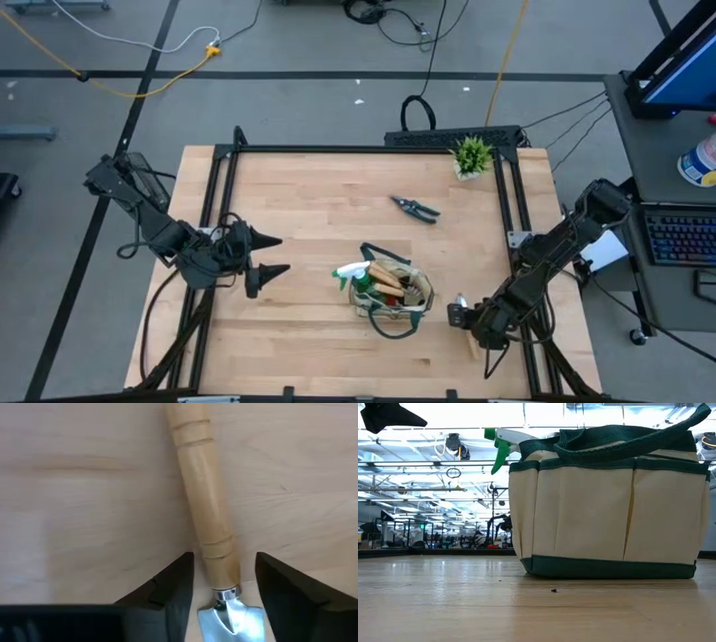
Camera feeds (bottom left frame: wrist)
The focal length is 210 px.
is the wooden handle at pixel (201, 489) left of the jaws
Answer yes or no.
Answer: Yes.
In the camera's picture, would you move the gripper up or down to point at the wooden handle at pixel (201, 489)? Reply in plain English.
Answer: In the picture, up.
